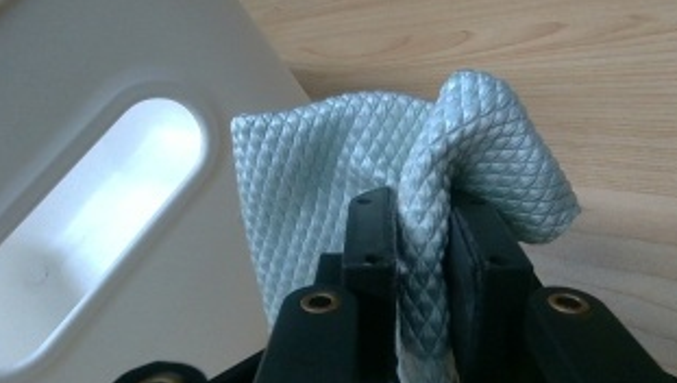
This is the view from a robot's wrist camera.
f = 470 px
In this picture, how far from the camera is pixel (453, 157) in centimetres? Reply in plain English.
Somewhere near 9.0 cm.
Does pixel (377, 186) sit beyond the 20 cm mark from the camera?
Nope.
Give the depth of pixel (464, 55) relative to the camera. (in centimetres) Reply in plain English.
Approximately 25.2 cm.
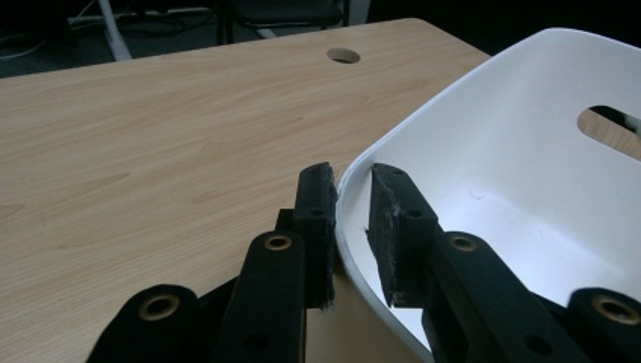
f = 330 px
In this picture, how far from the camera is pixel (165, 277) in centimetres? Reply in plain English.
Somewhere near 21.6 cm.
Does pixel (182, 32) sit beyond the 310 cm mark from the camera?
Nope.
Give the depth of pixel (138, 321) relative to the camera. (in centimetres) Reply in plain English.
Approximately 5.5 cm.
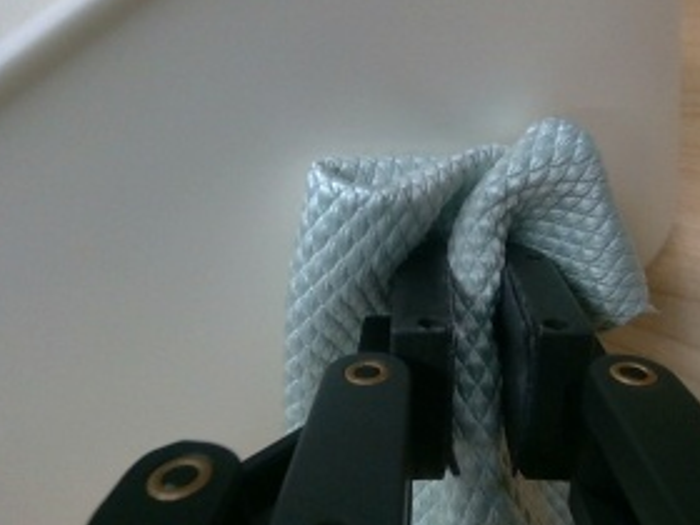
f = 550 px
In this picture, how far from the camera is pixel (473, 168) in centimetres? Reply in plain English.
Somewhere near 9.5 cm.
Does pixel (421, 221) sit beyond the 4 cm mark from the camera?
Yep.
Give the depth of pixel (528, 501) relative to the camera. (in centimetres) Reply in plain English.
Approximately 8.4 cm.
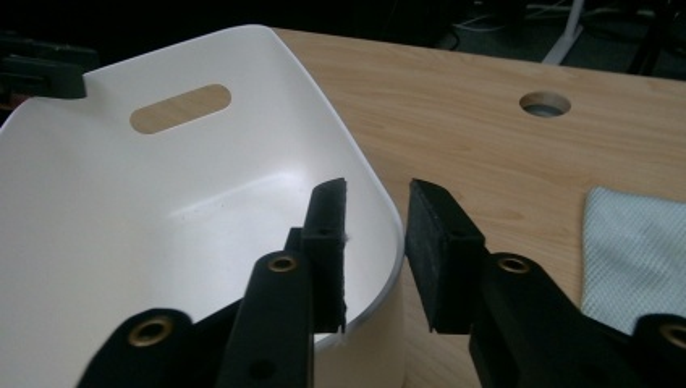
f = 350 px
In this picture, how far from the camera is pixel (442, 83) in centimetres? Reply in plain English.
Somewhere near 43.8 cm.
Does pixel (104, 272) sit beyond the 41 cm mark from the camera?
Nope.
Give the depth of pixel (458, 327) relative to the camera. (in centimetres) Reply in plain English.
Approximately 8.2 cm.
